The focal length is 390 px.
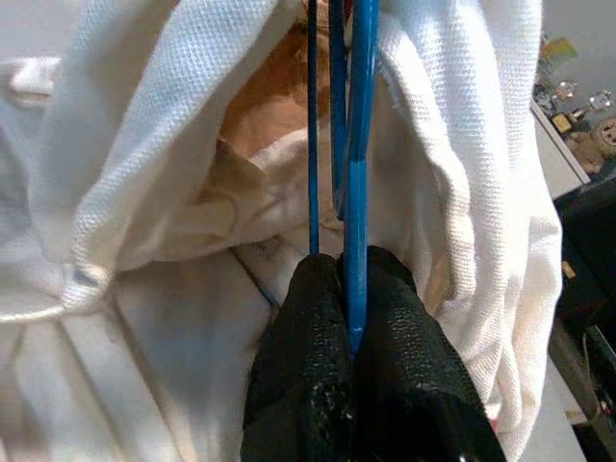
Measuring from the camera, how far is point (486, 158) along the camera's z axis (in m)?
0.077

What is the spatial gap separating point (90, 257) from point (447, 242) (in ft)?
0.278

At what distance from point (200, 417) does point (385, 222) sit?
13.3 cm

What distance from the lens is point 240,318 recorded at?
0.709 feet

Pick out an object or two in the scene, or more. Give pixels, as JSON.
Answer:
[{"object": "thin blue wire hanger", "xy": [352, 143]}]

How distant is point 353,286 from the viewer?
0.072m

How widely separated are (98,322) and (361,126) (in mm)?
142

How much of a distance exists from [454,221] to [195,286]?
16.0cm

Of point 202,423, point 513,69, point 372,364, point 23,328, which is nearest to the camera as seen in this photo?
point 372,364

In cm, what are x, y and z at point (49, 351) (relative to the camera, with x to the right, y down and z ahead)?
(-9.2, 4.4, 13.8)

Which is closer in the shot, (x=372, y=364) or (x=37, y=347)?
(x=372, y=364)

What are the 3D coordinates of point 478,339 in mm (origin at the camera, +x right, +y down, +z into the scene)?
(43, 28, 95)

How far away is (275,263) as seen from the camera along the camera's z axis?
251 mm

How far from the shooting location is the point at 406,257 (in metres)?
0.097

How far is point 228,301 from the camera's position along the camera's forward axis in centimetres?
21.7

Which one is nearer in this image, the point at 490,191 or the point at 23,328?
the point at 490,191

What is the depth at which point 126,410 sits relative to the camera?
0.491 ft

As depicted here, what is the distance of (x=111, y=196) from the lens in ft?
0.279
